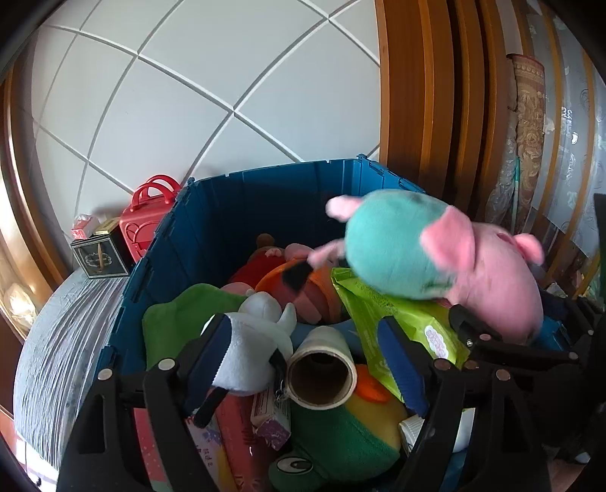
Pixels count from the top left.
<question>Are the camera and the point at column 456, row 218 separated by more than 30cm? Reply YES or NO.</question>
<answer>NO</answer>
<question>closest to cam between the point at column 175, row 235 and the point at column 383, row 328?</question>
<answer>the point at column 383, row 328</answer>
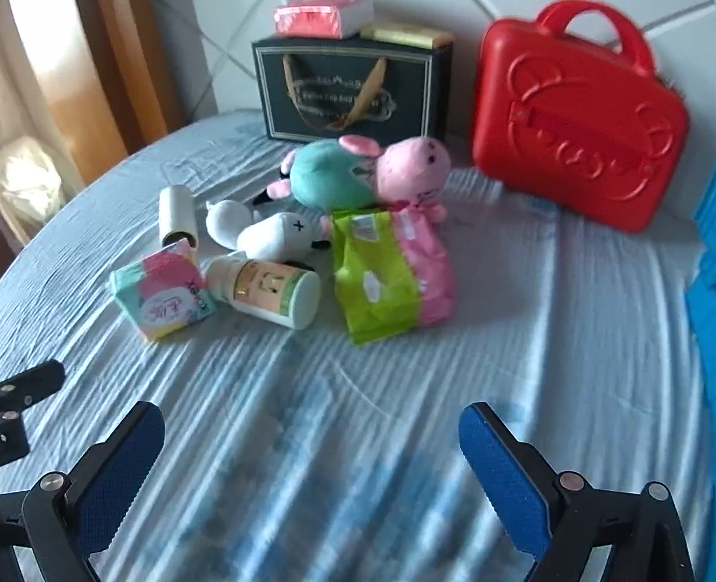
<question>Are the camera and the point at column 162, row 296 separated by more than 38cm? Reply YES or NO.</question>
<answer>NO</answer>
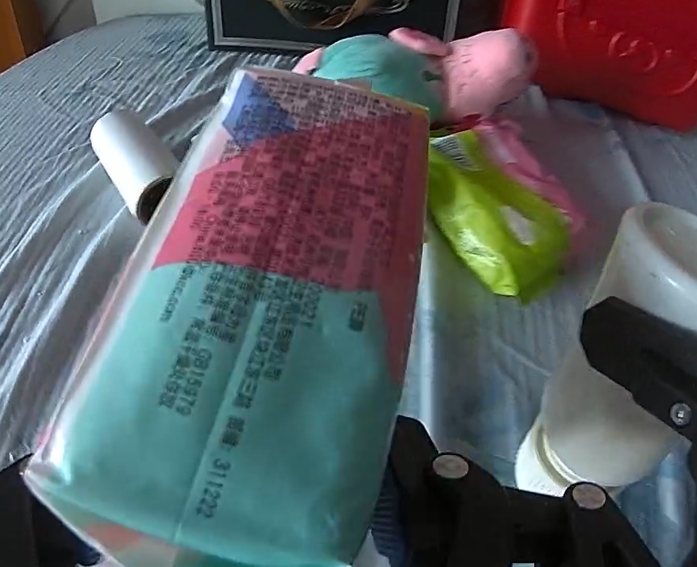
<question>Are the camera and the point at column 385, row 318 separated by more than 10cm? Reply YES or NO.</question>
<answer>NO</answer>
